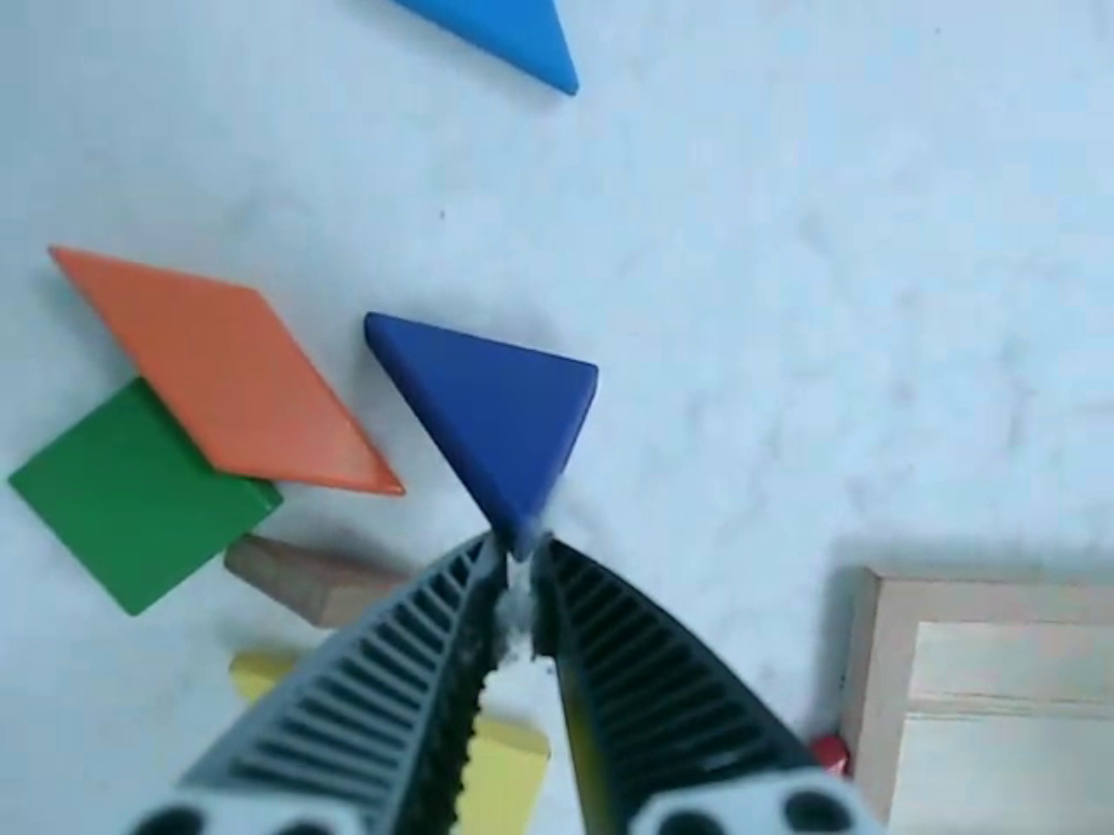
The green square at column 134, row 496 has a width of 3.4 cm.
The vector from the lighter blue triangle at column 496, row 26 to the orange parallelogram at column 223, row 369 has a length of 7.8 cm.
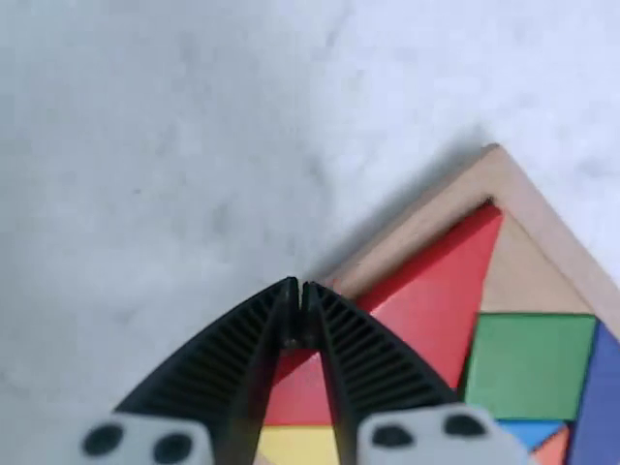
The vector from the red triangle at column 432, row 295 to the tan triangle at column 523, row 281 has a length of 2.7 cm.
